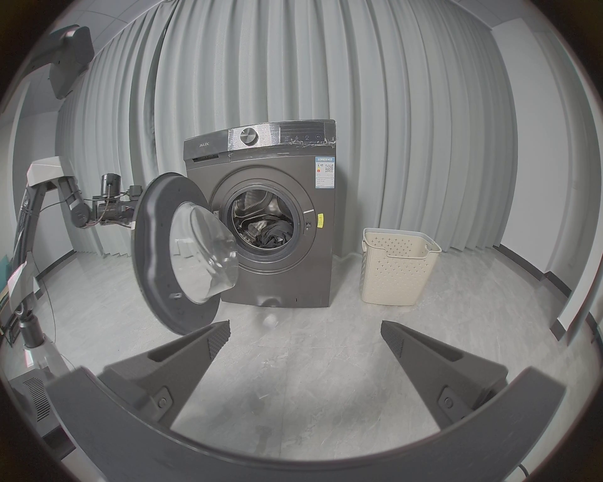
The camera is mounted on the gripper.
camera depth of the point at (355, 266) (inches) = 45.8
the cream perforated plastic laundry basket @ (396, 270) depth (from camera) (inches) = 27.4
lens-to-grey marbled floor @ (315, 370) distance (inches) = 20.4
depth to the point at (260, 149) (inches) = 19.9
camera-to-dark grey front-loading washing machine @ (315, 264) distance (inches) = 27.2
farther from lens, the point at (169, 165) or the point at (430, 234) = point at (430, 234)
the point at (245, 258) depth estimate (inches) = 27.7
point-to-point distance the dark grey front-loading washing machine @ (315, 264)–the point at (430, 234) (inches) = 45.8
